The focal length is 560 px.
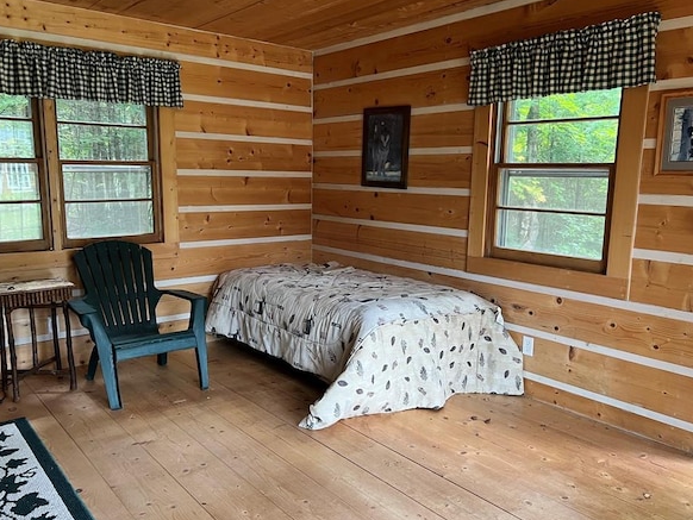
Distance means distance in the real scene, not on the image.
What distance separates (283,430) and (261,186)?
2.31 metres

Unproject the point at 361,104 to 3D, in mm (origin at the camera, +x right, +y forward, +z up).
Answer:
(118, 4417, 1233)

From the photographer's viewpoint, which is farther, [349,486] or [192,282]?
[192,282]

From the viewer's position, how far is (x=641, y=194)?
2.85 meters

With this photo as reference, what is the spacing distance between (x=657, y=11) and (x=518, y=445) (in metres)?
2.26

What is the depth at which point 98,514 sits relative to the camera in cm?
223

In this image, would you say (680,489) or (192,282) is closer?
(680,489)

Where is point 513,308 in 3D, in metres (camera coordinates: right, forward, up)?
(1.05, 3.50, -0.31)

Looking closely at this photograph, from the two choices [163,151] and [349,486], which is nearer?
[349,486]

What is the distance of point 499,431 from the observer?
3.01 m

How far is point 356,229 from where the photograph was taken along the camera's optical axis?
4.60m

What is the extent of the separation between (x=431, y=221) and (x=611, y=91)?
143cm

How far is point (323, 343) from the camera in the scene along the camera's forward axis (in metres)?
3.33

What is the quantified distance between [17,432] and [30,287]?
0.88 m

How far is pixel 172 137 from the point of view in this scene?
4138mm

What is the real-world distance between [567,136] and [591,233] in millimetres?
574

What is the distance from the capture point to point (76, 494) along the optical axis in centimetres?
236

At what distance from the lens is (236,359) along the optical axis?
163 inches

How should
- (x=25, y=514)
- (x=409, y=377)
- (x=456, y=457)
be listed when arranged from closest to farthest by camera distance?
(x=25, y=514) → (x=456, y=457) → (x=409, y=377)

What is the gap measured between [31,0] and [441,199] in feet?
9.51

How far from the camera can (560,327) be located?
327cm

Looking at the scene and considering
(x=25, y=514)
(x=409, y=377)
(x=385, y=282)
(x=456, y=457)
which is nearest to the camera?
(x=25, y=514)

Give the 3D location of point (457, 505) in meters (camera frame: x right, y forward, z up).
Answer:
(0.46, 2.31, -1.01)
